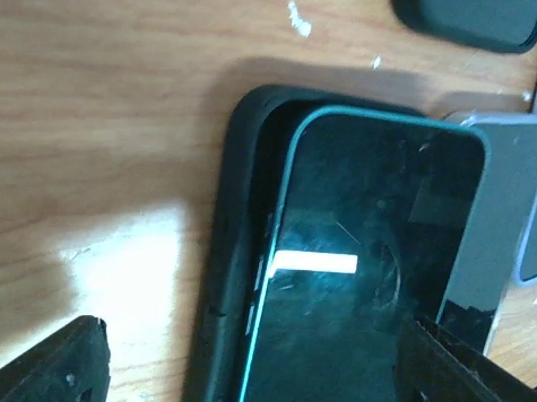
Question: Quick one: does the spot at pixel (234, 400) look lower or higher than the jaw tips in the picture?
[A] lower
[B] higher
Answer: [A] lower

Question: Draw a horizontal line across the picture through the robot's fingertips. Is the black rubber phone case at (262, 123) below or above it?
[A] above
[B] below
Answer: [A] above

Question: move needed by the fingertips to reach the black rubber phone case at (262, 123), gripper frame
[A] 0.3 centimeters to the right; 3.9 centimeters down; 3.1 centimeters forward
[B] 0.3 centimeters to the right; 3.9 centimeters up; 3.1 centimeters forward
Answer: [B] 0.3 centimeters to the right; 3.9 centimeters up; 3.1 centimeters forward

